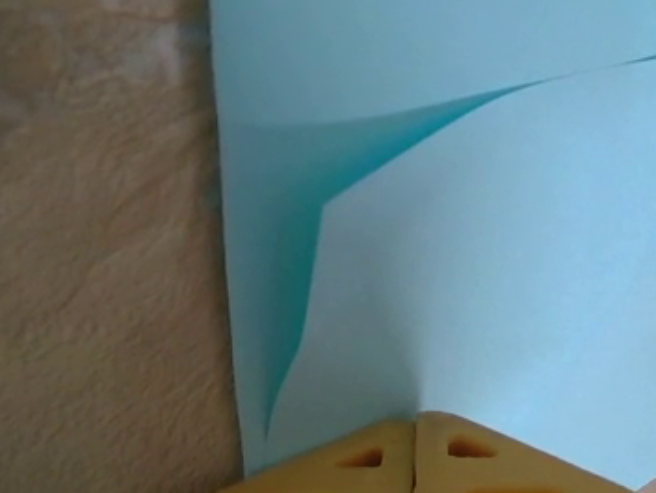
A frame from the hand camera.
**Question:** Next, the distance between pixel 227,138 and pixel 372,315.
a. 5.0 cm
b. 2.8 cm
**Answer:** b

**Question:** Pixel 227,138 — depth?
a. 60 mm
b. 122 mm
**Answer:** a

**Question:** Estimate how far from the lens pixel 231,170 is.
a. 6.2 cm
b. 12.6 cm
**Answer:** a

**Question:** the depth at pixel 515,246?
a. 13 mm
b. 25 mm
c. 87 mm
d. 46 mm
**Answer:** c

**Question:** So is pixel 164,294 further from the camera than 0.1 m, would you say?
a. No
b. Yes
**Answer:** a

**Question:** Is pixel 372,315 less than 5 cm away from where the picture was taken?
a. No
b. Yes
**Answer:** a

